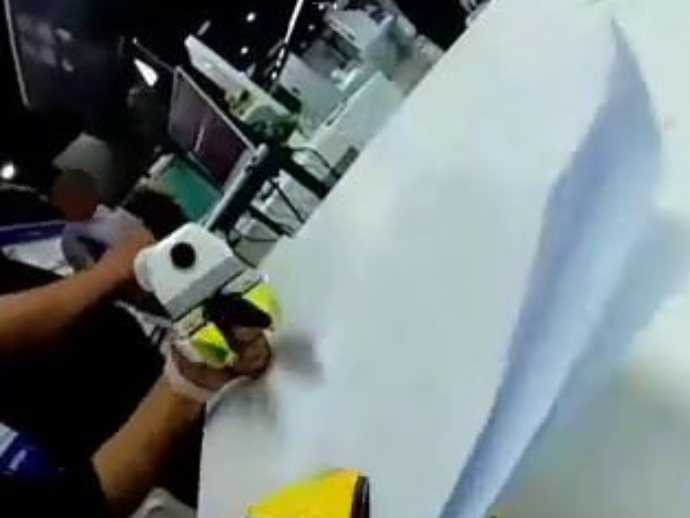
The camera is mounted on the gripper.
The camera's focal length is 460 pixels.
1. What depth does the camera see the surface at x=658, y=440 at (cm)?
Approx. 9.0 cm.
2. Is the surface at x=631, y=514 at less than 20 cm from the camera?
Yep.
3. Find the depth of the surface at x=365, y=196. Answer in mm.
Approx. 548 mm.
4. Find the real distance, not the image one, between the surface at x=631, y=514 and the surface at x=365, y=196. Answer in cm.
Approx. 48.8 cm.
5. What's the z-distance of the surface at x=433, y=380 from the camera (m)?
Approx. 0.194 m.
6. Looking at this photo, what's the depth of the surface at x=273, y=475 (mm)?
Approx. 257 mm.
